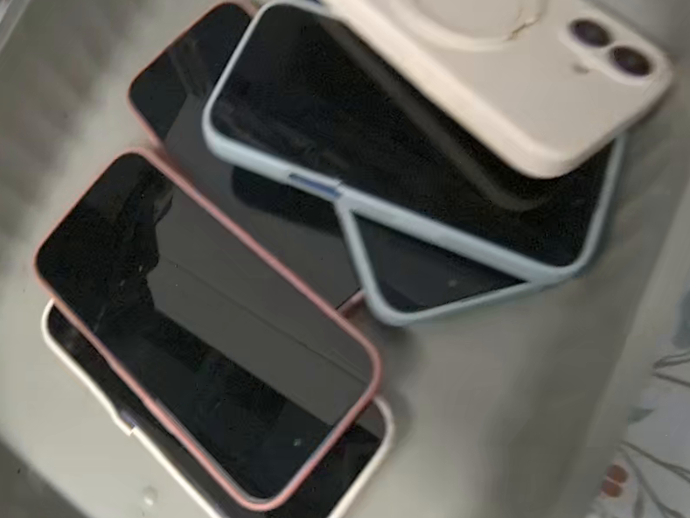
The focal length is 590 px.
foreground pick, the point at (348, 271) vs the point at (600, 444):
The point at (600, 444).
depth reading for the point at (390, 457):
23 centimetres.
viewer distance to the point at (444, 192):
24 centimetres.
